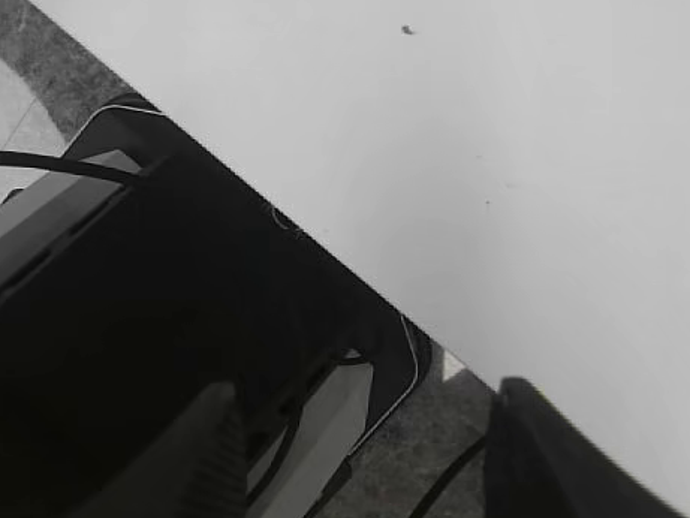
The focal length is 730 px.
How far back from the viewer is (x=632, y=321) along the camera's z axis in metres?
0.30

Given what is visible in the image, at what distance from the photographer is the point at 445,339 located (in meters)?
0.31

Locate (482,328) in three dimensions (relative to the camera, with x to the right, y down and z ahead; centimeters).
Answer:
(5.7, 2.9, 30.4)

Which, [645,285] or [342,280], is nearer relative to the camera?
[645,285]

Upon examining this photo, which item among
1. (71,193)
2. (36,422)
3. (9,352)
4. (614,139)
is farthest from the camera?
(71,193)

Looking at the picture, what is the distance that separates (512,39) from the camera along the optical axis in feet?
0.93

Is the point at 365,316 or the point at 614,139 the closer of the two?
the point at 614,139

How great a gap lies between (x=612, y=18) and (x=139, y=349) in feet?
1.49

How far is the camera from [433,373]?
1.03 metres

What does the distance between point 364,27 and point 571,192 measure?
105mm

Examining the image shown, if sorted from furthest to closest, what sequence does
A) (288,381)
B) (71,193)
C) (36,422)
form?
(71,193) > (288,381) > (36,422)

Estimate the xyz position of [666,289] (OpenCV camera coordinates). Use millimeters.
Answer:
(129, 12, 292)

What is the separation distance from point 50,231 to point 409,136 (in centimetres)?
53.3

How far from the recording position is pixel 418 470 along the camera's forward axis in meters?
1.07

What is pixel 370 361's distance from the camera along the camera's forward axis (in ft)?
2.96

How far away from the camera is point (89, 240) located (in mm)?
648

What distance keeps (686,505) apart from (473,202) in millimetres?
155

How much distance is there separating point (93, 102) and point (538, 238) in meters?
0.90

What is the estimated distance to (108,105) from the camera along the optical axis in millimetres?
927

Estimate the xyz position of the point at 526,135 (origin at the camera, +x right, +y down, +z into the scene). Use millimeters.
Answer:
(72, -49, 288)

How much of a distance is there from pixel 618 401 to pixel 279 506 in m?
0.47

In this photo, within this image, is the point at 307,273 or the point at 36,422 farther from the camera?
the point at 307,273

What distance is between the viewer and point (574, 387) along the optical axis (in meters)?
0.30
